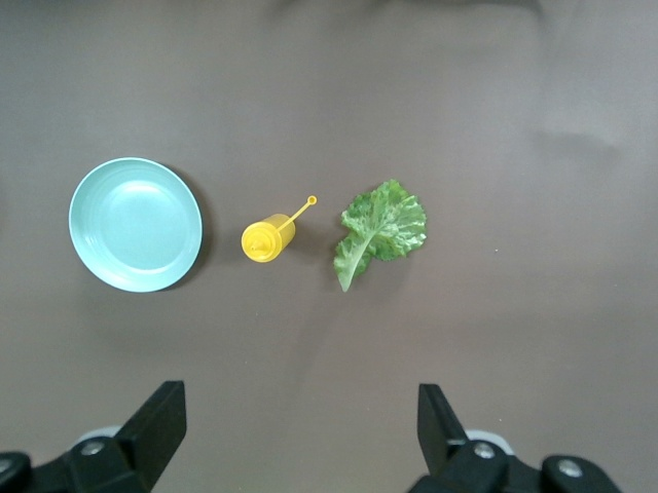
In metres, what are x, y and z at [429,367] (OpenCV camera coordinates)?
(0.155, 0.190, 0.632)

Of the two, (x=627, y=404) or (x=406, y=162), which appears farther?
(x=627, y=404)

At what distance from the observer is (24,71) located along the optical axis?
0.576 m

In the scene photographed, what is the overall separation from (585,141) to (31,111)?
32.14 inches

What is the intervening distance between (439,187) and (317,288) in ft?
0.783

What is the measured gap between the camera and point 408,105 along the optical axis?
1.874 feet

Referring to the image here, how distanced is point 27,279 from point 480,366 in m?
0.733

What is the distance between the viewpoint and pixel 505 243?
599 mm

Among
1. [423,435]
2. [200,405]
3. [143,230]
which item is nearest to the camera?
[423,435]

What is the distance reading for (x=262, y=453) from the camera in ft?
2.174

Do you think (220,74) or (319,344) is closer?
(220,74)

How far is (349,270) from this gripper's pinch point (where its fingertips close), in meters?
0.421

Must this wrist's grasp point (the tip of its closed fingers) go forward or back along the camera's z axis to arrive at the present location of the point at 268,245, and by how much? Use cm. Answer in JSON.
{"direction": "forward", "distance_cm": 29.0}

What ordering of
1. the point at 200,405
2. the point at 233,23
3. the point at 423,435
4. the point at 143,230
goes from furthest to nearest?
1. the point at 200,405
2. the point at 143,230
3. the point at 233,23
4. the point at 423,435

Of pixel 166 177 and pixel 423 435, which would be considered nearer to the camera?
pixel 423 435

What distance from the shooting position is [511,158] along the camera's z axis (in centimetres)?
58.0

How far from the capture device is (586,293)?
60.8cm

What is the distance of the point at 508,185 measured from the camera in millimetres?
586

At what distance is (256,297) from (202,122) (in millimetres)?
274

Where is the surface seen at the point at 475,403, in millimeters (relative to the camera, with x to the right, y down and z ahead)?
(233, 251, 640)

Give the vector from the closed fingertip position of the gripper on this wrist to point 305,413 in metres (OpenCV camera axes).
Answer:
(-0.031, 0.211, 0.486)

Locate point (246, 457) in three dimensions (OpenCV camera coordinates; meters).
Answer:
(-0.144, 0.352, 0.664)

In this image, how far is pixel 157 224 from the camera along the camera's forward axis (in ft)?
1.970

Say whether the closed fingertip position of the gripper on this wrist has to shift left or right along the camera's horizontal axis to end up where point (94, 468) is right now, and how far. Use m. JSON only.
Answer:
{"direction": "left", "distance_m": 0.048}

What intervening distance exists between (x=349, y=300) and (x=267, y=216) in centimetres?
17.9

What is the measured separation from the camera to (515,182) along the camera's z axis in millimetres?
585

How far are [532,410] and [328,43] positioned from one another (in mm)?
649
